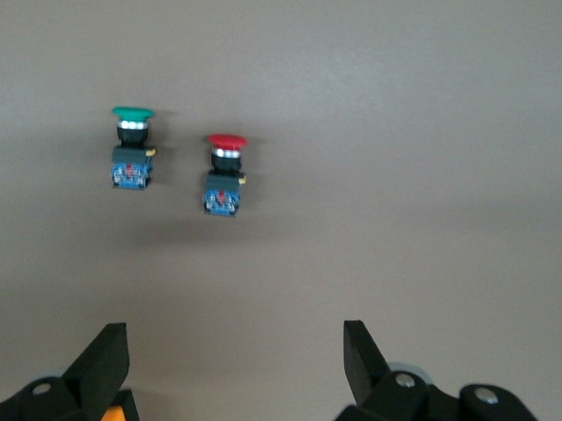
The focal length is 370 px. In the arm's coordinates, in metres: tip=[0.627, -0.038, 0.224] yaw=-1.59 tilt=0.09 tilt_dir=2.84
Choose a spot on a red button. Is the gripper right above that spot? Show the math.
Red button: pixel (224, 175)
Spot straight below the gripper: (252, 206)
Gap right in the picture ≈ -0.026 m
Gap up in the picture ≈ 0.037 m
Picture right, in the arm's axes = (cos(yaw), sin(yaw)) = (cos(-1.59), sin(-1.59)) = (-0.019, -1.000)
Picture up, in the arm's axes = (-sin(yaw), cos(yaw)) = (1.000, -0.019)
Move = gap right × picture right + gap up × picture up = -0.026 × (-0.019, -1.000) + 0.037 × (1.000, -0.019) = (0.037, 0.025) m
Target = tip + move = (0.627, -0.038) + (0.037, 0.025) = (0.664, -0.013) m
Length of the move = √(0.037² + 0.025²) = 0.045 m
Lined up (within 0.02 m)? 0.045 ≥ 0.02, so no
